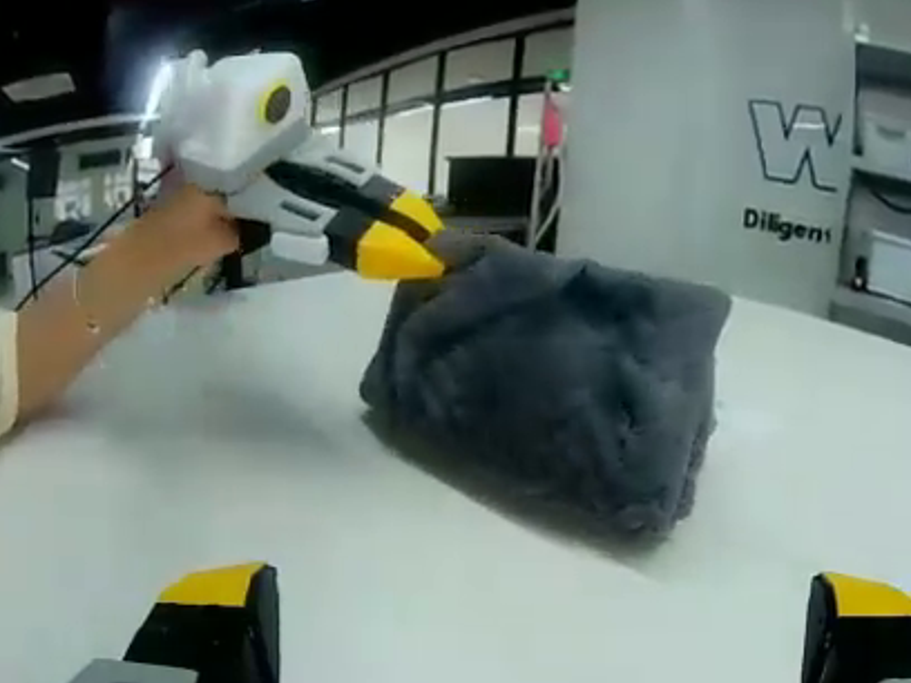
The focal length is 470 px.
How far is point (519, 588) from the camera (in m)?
0.194
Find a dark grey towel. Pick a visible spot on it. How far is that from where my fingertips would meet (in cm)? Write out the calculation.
Where the fingertips would meet: at (561, 555), depth ≈ 12.8 cm
Dark grey towel: at (552, 373), depth ≈ 22.9 cm
Forward = object depth − fingertip depth = 22.9 − 12.8 = 10.1 cm
Right of the fingertips ≈ 0.3 cm
Down from the fingertips ≈ -5.0 cm
Total distance = √(forward² + right² + down²) = √(10.1² + 0.3² + (-5.0)²) = 11.3 cm
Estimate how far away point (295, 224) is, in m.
0.221
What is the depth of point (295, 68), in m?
0.201
